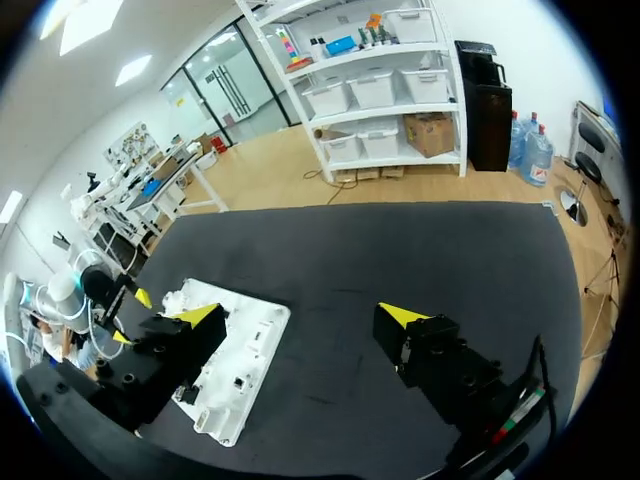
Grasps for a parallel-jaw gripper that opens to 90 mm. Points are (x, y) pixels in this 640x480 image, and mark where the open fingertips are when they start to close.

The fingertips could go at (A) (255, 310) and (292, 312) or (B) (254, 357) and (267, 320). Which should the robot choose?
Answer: B

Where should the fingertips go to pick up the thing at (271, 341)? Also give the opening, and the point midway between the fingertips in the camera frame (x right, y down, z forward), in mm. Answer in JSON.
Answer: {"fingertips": [[255, 361], [282, 317]], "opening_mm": 79, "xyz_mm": [-57, 149, 270]}

